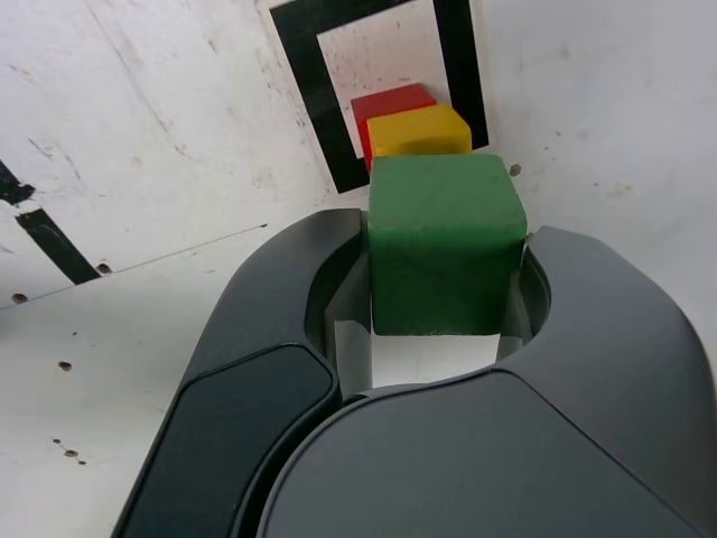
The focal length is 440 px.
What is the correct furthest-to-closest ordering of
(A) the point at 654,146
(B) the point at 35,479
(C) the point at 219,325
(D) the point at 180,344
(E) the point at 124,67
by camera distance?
(B) the point at 35,479 > (D) the point at 180,344 > (A) the point at 654,146 > (E) the point at 124,67 > (C) the point at 219,325

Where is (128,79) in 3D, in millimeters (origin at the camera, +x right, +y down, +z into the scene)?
(-119, -100, 228)

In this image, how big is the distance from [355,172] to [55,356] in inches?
10.68

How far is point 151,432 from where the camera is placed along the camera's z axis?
397 millimetres

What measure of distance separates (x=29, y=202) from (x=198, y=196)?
0.326 ft

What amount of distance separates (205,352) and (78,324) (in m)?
0.30

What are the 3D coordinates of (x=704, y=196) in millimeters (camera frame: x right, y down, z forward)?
(247, -52, 307)

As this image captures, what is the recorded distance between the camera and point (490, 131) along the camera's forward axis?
10.45 inches

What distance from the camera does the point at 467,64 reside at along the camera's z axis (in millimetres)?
241

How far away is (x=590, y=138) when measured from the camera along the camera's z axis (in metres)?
0.27

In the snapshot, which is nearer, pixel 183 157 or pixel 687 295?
pixel 183 157

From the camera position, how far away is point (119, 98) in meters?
0.23

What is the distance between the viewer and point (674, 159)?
0.943 ft

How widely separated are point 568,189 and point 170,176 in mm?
257

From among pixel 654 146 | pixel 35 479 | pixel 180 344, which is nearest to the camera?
pixel 654 146

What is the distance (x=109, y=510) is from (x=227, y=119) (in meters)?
0.45

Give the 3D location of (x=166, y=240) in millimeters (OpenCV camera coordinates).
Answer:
(-124, -19, 286)

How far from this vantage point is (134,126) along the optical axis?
24.2cm

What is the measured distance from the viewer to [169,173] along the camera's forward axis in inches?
10.24

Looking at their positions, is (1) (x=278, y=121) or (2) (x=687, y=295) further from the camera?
(2) (x=687, y=295)

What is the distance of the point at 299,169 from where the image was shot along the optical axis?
0.27 meters

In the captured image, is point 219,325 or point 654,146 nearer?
point 219,325

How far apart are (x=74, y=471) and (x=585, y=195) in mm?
510
